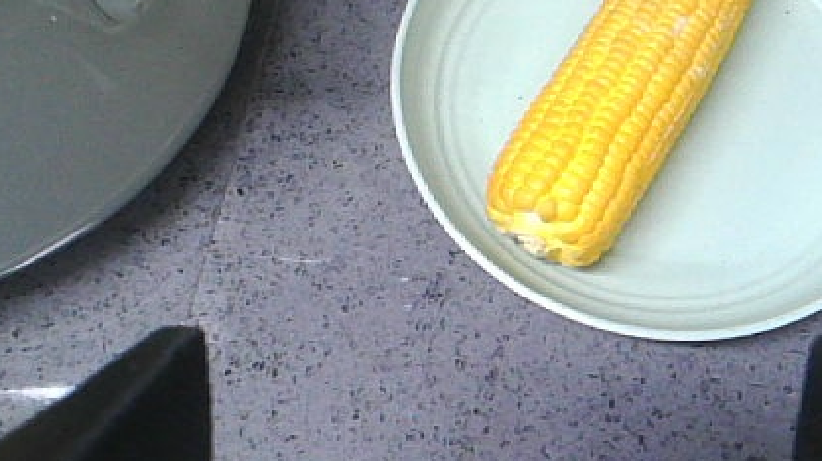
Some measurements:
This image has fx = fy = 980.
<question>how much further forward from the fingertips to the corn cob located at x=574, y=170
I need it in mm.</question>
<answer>184</answer>
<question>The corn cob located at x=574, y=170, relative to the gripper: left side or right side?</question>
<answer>right</answer>
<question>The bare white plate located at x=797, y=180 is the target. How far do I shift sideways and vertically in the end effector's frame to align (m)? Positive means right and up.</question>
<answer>(+0.103, -0.062)</answer>
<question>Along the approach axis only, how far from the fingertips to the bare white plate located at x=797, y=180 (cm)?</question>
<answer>22.2</answer>
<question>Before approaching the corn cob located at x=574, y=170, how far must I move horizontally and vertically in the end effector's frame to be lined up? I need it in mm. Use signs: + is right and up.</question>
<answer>(+21, -43)</answer>
